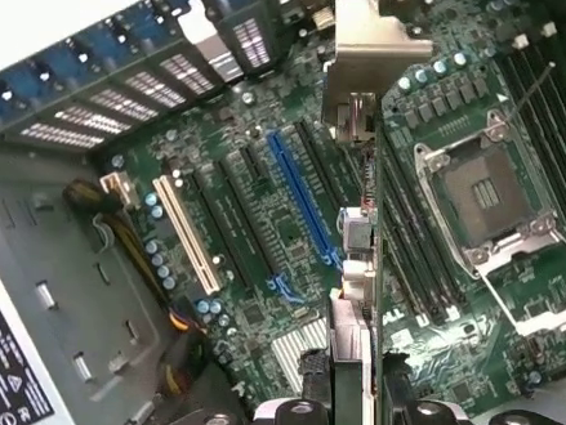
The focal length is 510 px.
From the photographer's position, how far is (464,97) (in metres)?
0.329

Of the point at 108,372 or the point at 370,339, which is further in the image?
the point at 108,372

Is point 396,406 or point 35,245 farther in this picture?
point 35,245

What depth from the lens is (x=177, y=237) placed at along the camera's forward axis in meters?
0.353

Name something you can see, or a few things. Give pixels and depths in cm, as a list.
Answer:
- CPU socket (497, 204): 33.5 cm
- gpu (355, 295): 15.3 cm

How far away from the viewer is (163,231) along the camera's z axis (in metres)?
0.351

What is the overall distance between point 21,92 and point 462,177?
25.9 centimetres

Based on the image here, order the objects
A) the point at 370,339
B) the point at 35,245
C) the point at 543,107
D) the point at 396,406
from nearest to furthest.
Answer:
the point at 396,406 < the point at 370,339 < the point at 35,245 < the point at 543,107

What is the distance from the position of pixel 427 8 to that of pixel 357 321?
26.4 cm

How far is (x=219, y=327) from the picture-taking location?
13.95 inches

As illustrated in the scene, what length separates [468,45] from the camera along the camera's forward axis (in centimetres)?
33.4

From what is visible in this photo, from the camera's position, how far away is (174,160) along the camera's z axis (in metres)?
0.353

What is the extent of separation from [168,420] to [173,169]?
0.538 ft

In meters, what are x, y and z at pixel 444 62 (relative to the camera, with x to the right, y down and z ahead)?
(0.109, -0.101, 0.335)

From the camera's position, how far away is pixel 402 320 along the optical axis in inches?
13.52

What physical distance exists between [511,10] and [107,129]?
275 millimetres

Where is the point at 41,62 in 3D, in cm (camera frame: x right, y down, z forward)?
(-10.8, -6.8, 23.8)

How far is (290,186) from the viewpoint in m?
0.338
